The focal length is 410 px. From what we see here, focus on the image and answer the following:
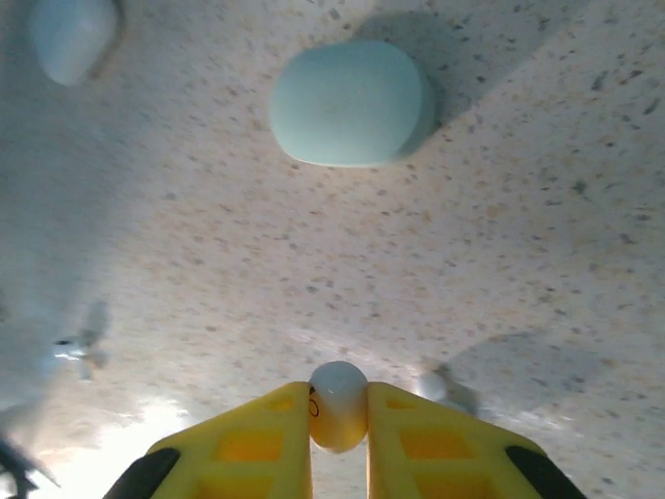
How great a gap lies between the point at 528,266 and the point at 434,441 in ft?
0.291

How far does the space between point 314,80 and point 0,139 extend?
0.946 feet

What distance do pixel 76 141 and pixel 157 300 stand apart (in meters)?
0.116

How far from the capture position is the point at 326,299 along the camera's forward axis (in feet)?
0.592

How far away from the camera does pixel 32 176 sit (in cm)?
28.3

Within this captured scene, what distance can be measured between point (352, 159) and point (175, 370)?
174 millimetres

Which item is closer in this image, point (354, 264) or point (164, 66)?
point (354, 264)

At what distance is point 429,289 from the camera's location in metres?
0.157

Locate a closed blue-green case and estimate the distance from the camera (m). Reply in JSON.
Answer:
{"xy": [351, 104], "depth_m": 0.134}

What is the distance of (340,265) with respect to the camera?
175mm

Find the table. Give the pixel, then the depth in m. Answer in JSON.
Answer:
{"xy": [520, 260], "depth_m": 0.140}

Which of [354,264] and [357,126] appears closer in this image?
[357,126]

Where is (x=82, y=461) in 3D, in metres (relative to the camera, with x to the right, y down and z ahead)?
(-0.192, 0.159, 0.308)

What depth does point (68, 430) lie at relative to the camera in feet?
1.023

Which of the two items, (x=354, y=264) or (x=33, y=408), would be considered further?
(x=33, y=408)

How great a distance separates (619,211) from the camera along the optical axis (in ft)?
0.409

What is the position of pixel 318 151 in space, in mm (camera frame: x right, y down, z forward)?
(-5, -36, 143)

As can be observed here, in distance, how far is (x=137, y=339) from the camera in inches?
9.90

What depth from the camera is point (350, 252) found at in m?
0.172
